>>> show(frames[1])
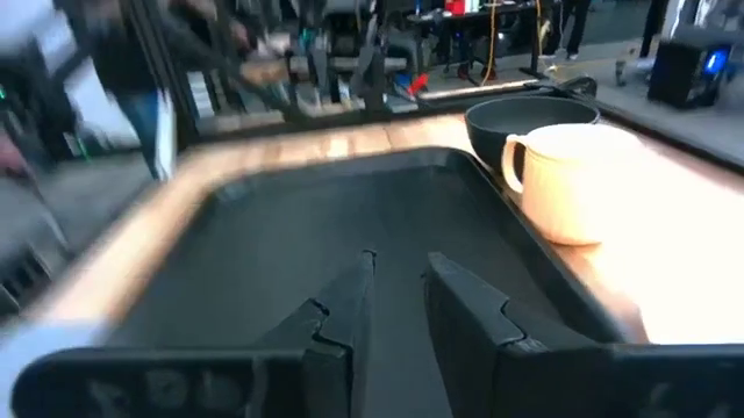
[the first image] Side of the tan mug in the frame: right.
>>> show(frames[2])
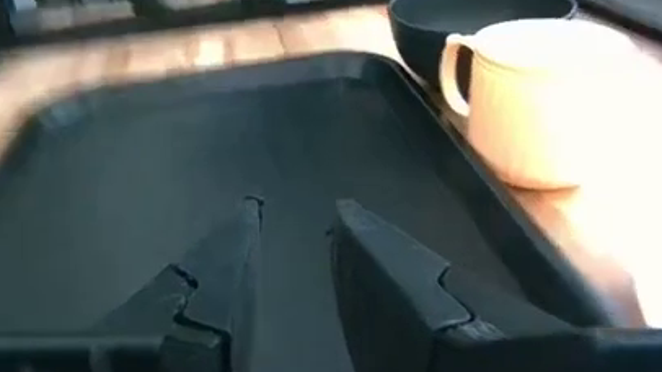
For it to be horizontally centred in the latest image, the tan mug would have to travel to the left.
